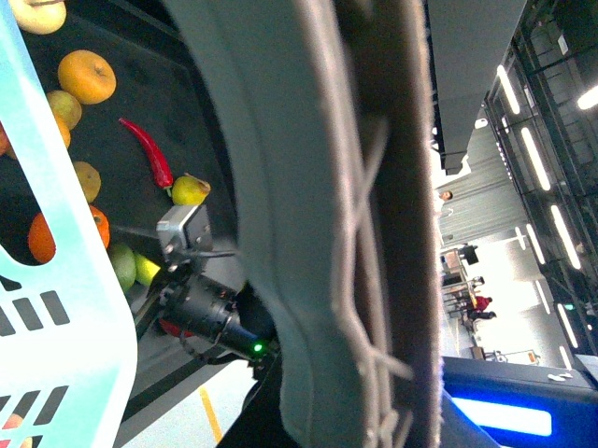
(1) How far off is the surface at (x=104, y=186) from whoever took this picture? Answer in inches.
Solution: I'd say 23.8 inches.
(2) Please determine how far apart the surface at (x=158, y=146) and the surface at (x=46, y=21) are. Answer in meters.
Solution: roughly 0.270 meters
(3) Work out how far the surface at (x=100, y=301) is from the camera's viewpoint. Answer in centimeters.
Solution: I'd estimate 21.5 centimeters.
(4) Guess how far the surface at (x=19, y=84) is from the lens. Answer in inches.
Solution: I'd estimate 7.0 inches.
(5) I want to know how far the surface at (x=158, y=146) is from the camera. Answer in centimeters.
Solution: Its depth is about 76.4 centimeters.
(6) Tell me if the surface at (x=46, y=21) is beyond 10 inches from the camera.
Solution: Yes
